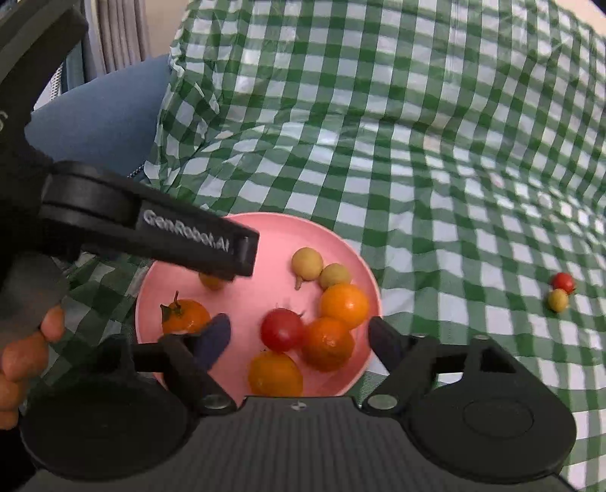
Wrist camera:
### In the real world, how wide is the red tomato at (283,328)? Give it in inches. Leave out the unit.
1.2

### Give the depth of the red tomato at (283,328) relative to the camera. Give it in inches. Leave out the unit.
7.4

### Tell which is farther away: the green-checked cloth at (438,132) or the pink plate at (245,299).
green-checked cloth

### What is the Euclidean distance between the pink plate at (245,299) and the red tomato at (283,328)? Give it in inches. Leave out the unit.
2.5

